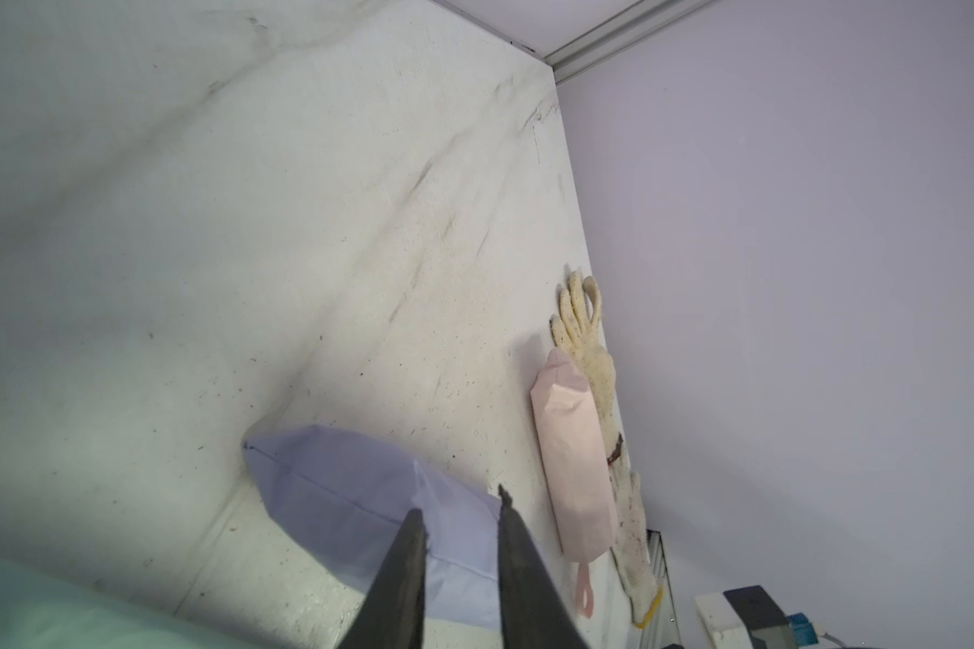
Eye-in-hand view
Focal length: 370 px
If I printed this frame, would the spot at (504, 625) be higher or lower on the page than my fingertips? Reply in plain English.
In the frame, the spot at (504, 625) appears lower than the fingertips.
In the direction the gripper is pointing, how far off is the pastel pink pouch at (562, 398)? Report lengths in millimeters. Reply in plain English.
Estimated 172 millimeters.
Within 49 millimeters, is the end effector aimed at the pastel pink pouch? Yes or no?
No
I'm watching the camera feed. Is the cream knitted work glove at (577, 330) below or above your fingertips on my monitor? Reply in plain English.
In the camera image, the cream knitted work glove at (577, 330) is above the fingertips.
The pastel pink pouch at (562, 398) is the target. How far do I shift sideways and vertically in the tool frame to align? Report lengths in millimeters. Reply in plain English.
In the tool frame, pointing the fingers straight at the pastel pink pouch at (562, 398) calls for a shift of 74 millimeters to the right and 94 millimeters down.
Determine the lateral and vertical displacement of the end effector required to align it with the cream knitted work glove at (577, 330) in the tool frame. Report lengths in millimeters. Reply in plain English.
Move 121 millimeters to the right and 106 millimeters down.
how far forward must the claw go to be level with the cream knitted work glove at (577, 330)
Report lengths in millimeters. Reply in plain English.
301 millimeters from the fingertips.
